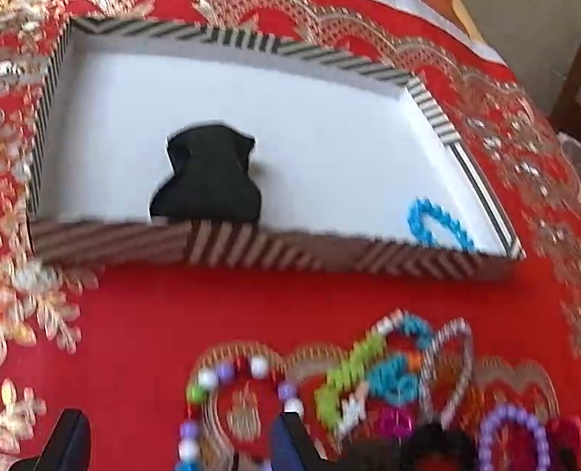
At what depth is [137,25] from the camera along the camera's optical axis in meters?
0.337

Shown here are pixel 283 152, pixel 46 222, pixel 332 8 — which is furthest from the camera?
pixel 332 8

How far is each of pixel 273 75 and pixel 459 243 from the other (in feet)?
0.699

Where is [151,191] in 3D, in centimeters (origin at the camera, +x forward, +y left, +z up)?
(26.3, 8.1, 2.8)

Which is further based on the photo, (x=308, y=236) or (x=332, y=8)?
(x=332, y=8)

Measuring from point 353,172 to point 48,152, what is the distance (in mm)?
216

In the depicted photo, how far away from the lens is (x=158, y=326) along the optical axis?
213 mm

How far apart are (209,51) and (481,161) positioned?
0.295 meters

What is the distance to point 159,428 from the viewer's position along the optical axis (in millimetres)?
183

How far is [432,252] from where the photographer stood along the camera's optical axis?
0.903 feet

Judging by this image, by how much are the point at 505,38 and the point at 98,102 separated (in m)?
1.006

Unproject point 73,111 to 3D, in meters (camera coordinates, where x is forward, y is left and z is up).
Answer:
(0.284, 0.144, 0.092)

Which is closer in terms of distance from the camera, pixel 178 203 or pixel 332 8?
pixel 178 203

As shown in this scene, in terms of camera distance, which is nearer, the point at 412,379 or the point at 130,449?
the point at 130,449

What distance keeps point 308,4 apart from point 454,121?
0.677ft

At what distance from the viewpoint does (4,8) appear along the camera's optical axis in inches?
14.06

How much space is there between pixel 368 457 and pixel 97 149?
0.781 feet

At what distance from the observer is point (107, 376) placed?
0.617ft

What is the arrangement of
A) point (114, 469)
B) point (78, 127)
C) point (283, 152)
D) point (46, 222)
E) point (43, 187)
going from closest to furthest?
1. point (114, 469)
2. point (46, 222)
3. point (43, 187)
4. point (78, 127)
5. point (283, 152)

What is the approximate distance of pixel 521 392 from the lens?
28.3cm

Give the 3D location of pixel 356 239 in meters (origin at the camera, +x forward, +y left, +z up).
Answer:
(0.247, -0.036, -0.002)

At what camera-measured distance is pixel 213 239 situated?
222 mm

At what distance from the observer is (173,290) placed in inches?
9.03
